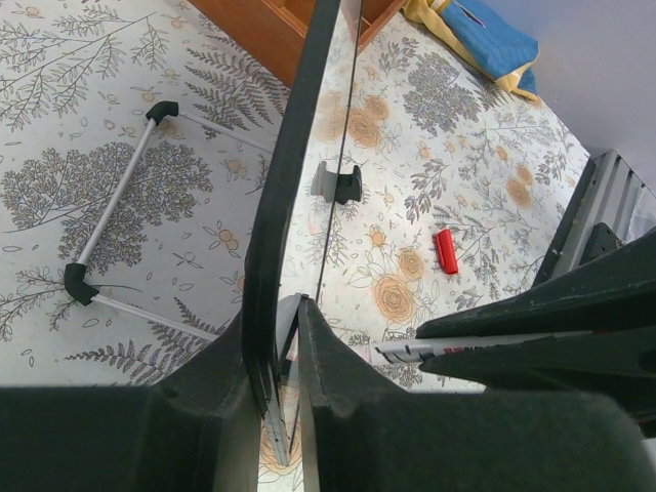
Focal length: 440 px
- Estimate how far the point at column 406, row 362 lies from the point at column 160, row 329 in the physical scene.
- 14.3 centimetres
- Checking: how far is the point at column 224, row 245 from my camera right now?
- 29.6 centimetres
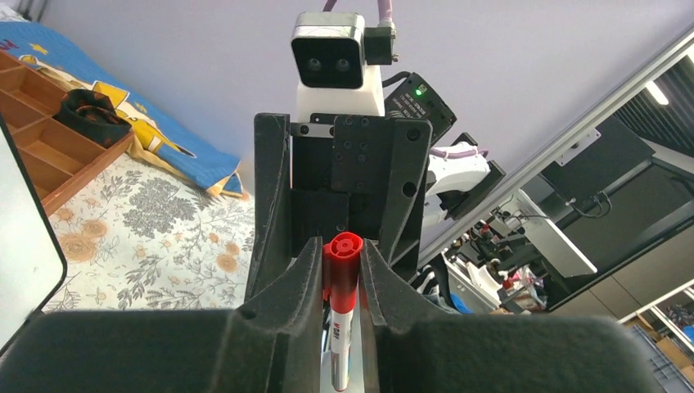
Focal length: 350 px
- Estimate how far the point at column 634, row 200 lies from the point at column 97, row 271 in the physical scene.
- 531.9 centimetres
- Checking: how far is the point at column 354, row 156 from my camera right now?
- 22.5 centimetres
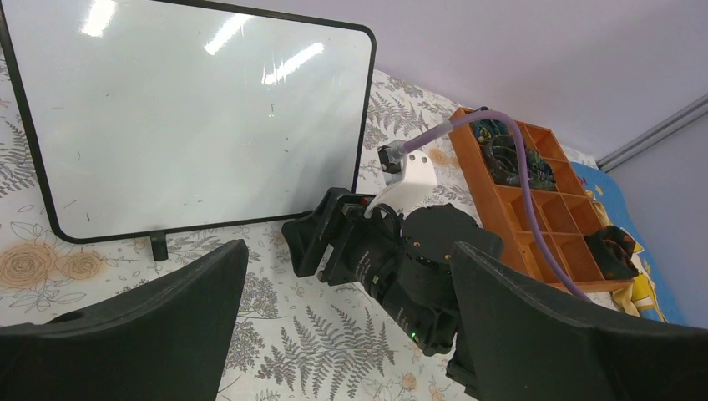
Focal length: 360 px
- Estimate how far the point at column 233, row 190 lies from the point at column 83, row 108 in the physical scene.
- 13.9 centimetres
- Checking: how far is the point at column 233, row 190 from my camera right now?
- 36.6 centimetres
